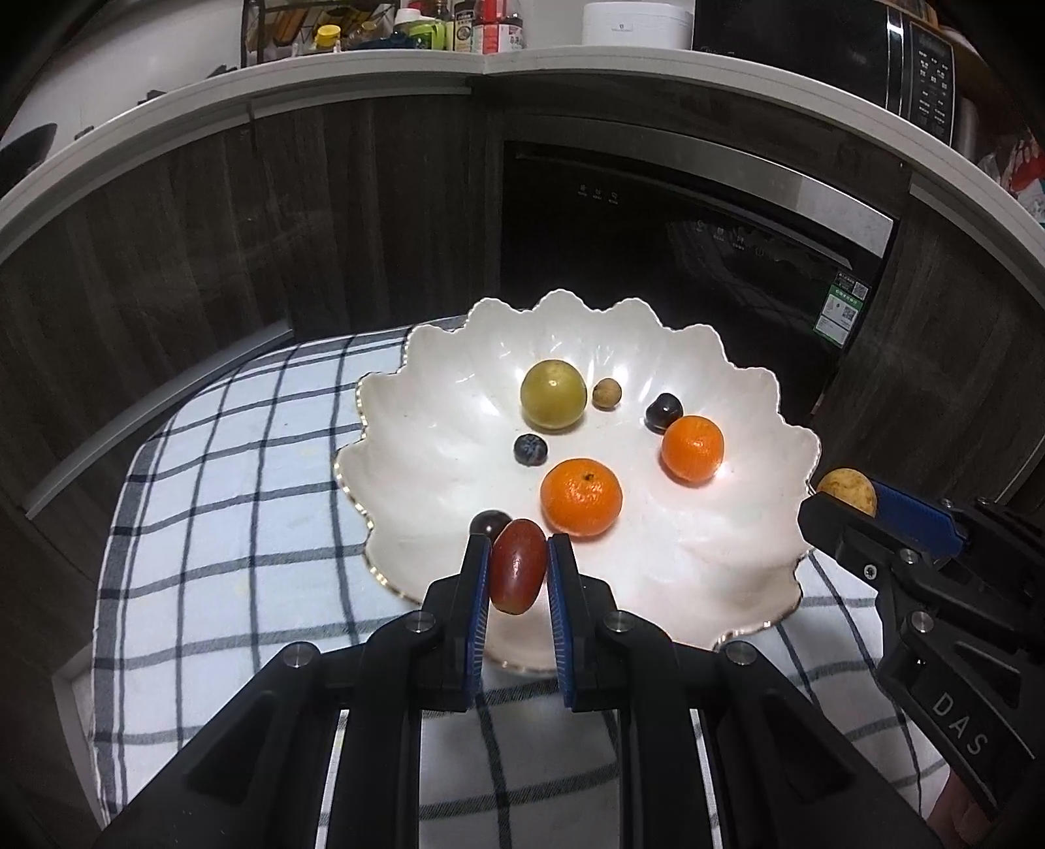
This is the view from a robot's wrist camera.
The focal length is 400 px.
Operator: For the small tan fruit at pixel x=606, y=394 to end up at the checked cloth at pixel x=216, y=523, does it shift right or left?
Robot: Left
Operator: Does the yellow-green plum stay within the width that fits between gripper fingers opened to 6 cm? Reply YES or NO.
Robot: YES
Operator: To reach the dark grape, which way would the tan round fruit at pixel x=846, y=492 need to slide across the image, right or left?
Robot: Left
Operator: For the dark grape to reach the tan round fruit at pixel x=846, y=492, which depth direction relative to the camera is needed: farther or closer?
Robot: Closer
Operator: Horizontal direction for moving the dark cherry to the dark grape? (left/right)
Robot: Left
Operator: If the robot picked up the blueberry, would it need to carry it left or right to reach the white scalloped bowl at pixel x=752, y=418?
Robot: Right
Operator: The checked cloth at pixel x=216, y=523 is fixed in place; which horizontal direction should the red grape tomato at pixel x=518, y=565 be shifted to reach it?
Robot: Left
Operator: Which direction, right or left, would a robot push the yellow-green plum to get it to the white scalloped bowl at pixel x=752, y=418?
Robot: Right
